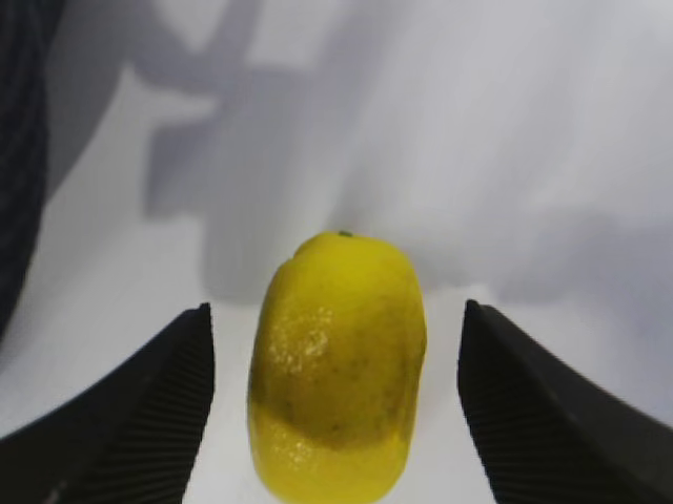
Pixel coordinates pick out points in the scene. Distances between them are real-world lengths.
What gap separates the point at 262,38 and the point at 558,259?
0.392ft

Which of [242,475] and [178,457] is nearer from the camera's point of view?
[178,457]

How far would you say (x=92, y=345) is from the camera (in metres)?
0.17

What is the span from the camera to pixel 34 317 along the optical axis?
6.55 inches

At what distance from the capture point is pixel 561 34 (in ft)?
0.54

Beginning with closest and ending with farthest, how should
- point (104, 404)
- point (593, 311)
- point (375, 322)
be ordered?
1. point (104, 404)
2. point (375, 322)
3. point (593, 311)

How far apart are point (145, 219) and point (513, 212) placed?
11.7cm

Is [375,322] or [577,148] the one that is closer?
[375,322]

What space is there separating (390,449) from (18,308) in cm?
12.7

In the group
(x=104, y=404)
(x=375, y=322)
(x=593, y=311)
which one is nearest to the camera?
(x=104, y=404)

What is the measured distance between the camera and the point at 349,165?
0.17 metres

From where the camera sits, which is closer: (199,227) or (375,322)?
(375,322)

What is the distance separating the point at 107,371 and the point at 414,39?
145 mm

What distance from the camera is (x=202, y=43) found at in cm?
17.4

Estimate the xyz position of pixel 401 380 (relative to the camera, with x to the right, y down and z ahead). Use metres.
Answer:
(0.014, 0.033, 0.116)

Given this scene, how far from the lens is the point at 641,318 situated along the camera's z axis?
15.9cm

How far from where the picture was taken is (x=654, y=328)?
159 millimetres

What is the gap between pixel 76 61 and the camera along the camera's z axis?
17.5 centimetres

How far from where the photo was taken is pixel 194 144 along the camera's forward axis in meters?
0.17

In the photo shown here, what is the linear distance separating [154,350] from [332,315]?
37mm

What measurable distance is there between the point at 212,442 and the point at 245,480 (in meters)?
0.01

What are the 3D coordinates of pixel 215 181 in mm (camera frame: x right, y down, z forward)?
(-40, -17, 168)

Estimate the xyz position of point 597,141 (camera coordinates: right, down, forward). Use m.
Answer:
(0.080, -0.029, 0.162)
